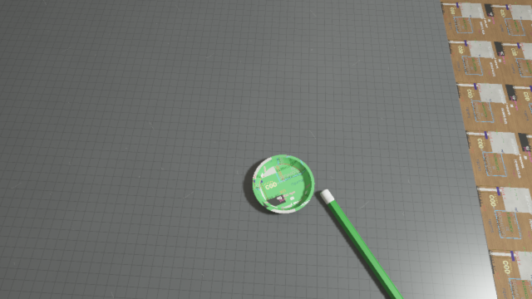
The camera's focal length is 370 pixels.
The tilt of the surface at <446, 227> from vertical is 90°.
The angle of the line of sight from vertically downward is 25°.
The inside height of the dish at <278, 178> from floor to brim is 0.3 inches.
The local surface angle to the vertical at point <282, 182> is 90°.
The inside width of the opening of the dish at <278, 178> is 2.2 inches.
